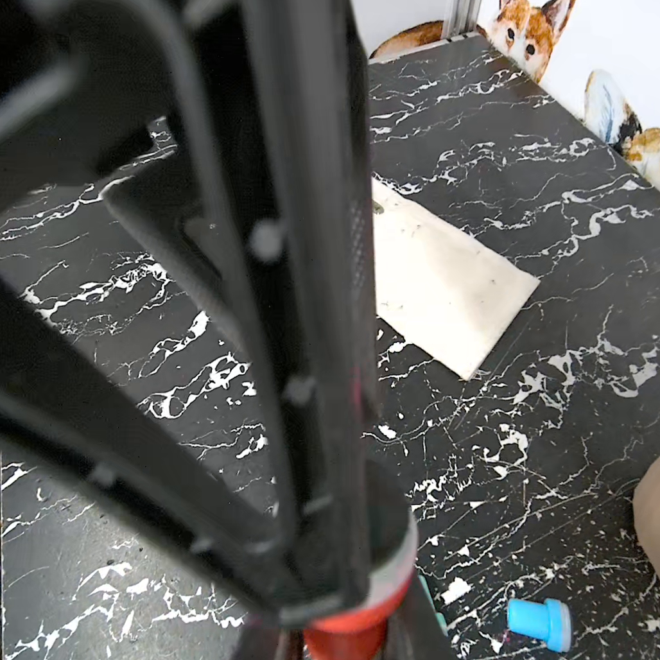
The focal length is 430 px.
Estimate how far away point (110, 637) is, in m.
0.28
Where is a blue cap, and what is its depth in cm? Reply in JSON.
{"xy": [543, 622], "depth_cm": 26.9}
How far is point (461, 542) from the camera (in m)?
0.31
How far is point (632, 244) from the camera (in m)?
0.45
